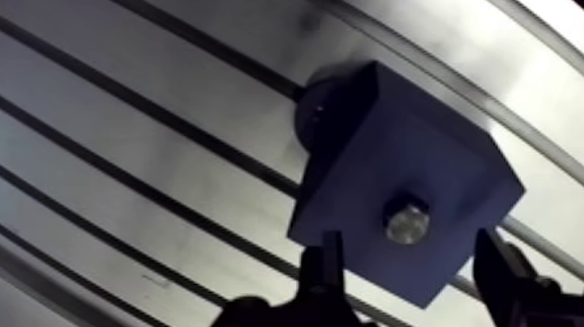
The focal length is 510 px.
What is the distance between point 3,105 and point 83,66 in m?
0.07

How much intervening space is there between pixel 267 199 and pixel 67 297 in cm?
18.6

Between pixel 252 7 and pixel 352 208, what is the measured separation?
117 millimetres

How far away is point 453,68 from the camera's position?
0.24 meters

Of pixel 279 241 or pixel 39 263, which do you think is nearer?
pixel 279 241

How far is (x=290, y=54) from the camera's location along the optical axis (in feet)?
0.84

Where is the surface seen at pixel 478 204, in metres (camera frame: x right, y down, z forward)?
(0.078, 0.017, 0.199)

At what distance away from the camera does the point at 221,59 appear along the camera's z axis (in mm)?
263

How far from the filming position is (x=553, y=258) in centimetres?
28.7

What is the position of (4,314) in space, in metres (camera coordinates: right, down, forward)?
(-0.238, 0.119, 0.350)

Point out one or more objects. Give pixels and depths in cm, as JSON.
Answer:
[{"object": "blue block", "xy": [405, 195], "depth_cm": 20.0}]

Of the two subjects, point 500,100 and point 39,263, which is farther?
point 39,263

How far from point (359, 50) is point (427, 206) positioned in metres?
0.09

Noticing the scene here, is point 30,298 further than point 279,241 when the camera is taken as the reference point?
Yes

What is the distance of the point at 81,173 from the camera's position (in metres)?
0.30

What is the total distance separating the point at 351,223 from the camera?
0.21m

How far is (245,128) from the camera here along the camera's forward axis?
27.6 centimetres

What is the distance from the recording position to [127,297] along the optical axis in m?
0.34
